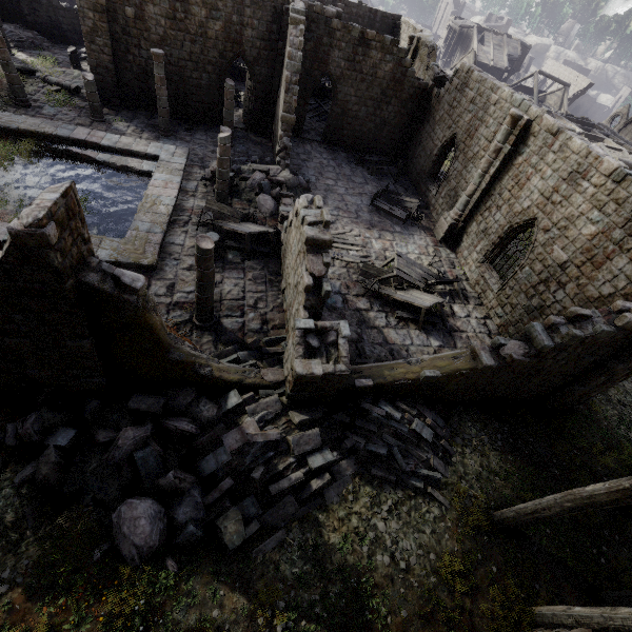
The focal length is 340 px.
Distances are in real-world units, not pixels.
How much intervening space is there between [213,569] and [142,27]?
962 inches

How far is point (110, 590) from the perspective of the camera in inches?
245

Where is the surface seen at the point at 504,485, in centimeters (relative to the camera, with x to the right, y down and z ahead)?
(564, 507, 1006)

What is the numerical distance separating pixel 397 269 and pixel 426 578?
34.8 ft

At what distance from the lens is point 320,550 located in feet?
25.2

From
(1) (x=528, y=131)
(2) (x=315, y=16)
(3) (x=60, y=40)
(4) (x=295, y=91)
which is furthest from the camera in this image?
(3) (x=60, y=40)

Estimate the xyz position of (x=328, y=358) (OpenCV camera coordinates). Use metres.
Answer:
(0.31, 1.10, 8.65)

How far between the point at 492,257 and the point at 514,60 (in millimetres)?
53116

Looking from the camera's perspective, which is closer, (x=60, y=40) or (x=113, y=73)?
(x=113, y=73)

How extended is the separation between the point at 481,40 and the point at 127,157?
59.9 m

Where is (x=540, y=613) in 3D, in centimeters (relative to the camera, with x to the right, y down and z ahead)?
(505, 668, 753)

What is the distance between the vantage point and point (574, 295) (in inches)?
461

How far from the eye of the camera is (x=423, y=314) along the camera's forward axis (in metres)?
13.3

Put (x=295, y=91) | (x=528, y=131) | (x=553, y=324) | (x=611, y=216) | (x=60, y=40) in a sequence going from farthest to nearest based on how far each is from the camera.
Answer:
(x=60, y=40), (x=295, y=91), (x=528, y=131), (x=611, y=216), (x=553, y=324)

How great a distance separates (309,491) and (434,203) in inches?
713

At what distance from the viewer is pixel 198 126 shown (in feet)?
69.7

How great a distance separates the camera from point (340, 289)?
46.4 ft

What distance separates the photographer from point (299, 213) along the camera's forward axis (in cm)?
1027

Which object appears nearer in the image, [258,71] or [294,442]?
[294,442]

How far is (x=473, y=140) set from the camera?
17.3m

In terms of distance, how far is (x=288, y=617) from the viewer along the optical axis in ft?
21.9

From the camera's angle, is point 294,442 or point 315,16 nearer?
point 294,442

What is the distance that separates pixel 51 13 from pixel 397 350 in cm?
3366
